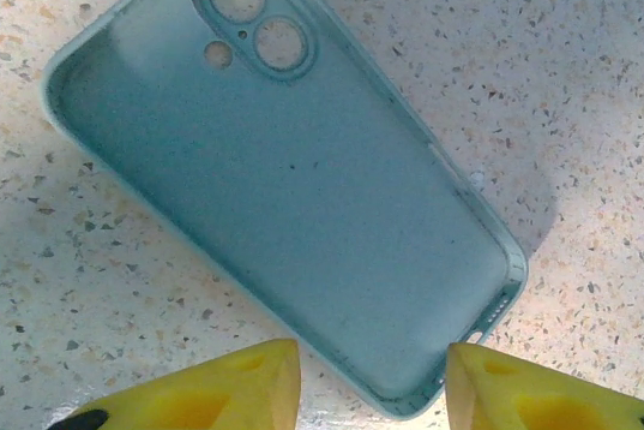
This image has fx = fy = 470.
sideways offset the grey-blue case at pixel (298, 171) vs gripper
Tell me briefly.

Close to 23 mm to the left.

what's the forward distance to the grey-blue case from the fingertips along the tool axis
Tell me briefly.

64 mm along the approach axis.

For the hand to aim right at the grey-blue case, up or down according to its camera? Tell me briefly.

Nudge it up.

